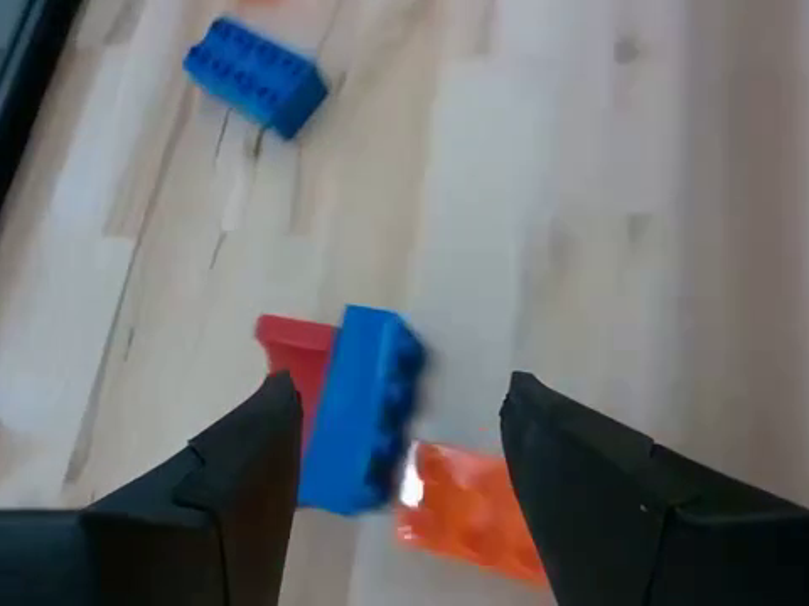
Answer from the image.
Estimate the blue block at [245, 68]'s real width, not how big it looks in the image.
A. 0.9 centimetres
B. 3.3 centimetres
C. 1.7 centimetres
B
